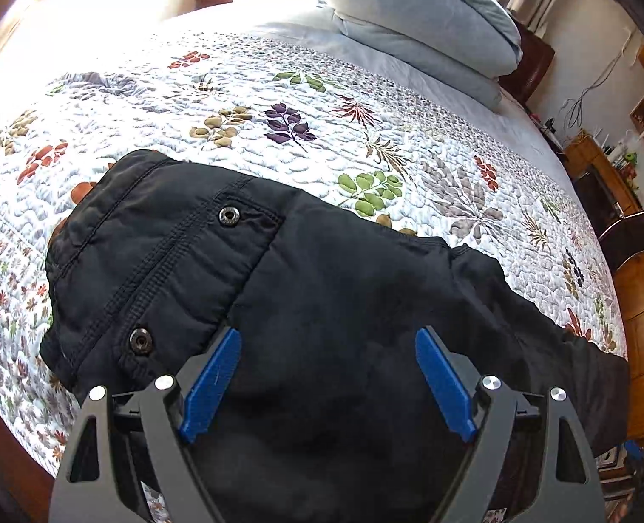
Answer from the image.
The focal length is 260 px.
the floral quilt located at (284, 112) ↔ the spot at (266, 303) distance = 28.2 cm
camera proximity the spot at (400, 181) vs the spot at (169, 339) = the spot at (169, 339)
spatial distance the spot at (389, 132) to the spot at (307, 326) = 35.6 cm
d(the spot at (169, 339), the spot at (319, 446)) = 9.3 cm
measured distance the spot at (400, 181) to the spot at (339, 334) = 24.4 cm
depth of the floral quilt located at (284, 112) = 30.6 cm
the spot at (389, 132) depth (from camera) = 37.1 cm
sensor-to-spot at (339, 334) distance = 13.7 cm
